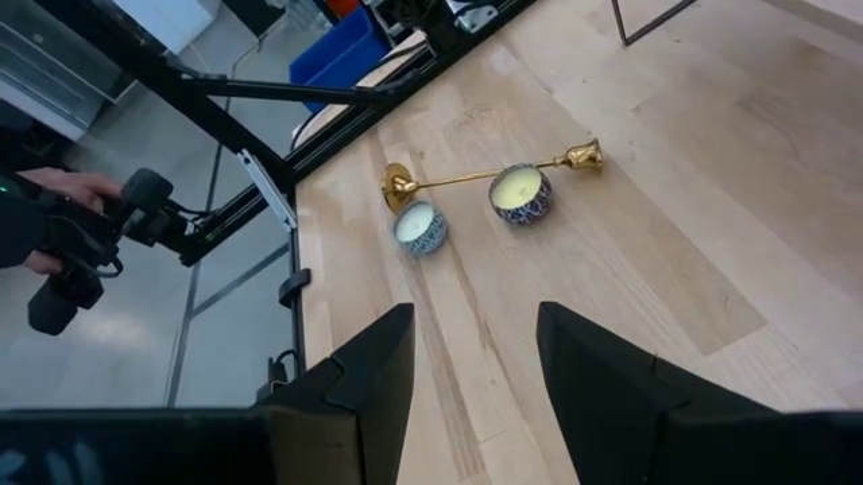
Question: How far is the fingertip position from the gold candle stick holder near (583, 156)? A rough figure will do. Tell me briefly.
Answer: About 363 mm.

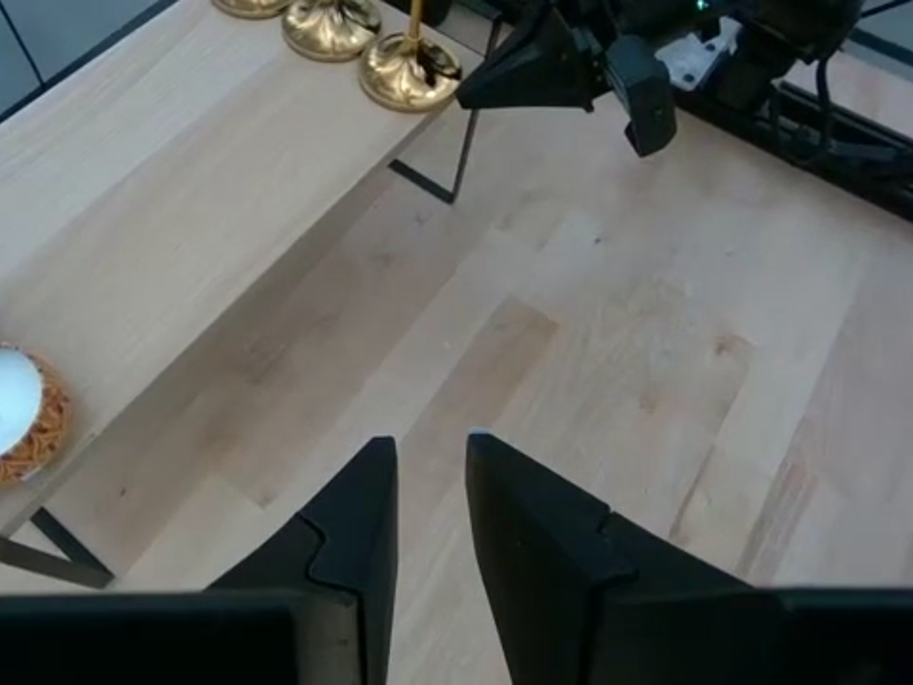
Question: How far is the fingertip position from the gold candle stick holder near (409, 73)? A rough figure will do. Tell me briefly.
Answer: About 337 mm.

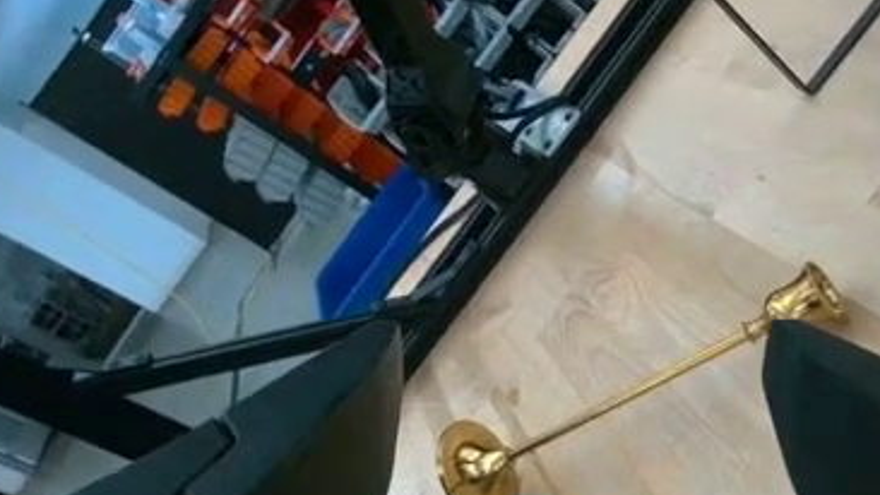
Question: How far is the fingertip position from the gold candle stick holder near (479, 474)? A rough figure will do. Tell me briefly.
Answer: About 384 mm.

